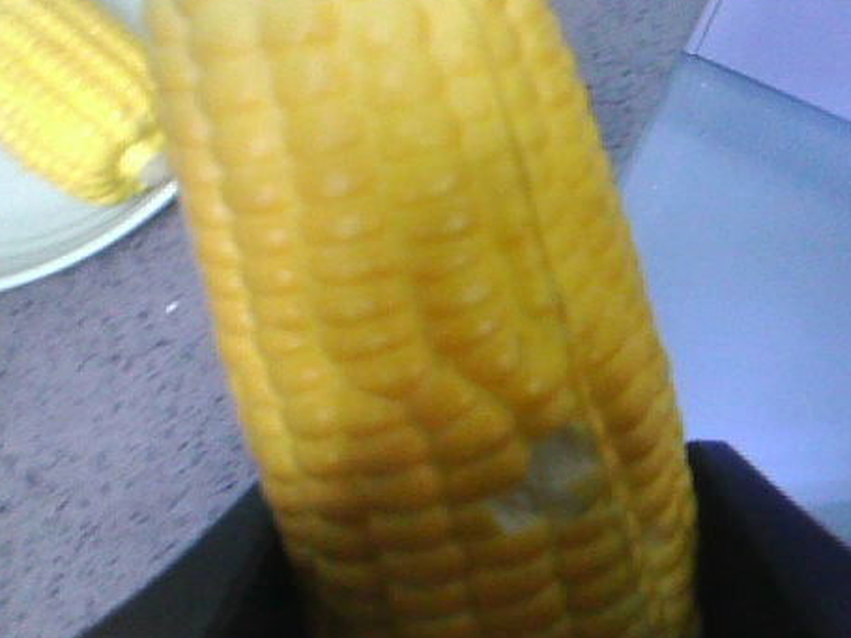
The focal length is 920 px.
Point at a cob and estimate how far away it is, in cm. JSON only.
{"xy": [444, 358], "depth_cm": 8.4}
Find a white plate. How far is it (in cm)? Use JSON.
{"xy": [0, 231], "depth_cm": 30.2}
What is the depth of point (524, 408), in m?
0.086
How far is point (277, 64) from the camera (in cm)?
8.0
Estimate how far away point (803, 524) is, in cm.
9.4
